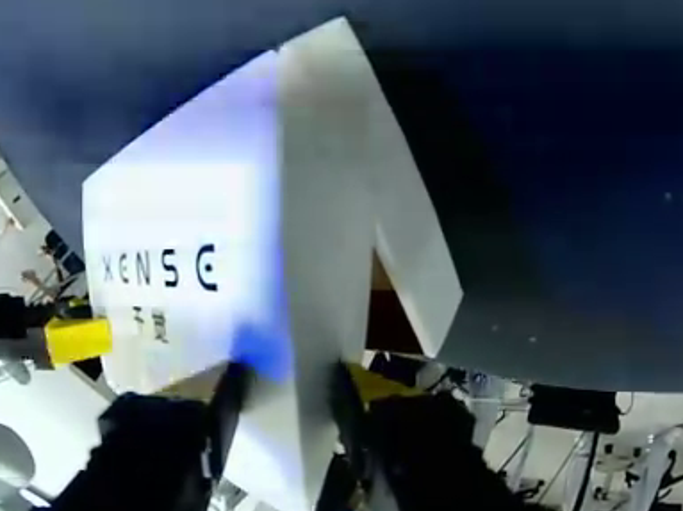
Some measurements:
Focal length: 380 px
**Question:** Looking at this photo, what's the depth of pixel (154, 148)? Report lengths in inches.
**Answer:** Around 5.3 in.

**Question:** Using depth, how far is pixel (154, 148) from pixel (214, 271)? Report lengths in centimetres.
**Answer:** Around 6.7 cm.

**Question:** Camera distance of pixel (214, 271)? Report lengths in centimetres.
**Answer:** Around 11.0 cm.

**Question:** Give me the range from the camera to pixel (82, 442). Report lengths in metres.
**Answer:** Around 2.528 m.

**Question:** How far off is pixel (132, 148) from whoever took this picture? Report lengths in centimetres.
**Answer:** Around 15.0 cm.

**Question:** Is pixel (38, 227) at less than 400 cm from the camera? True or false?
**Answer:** True.

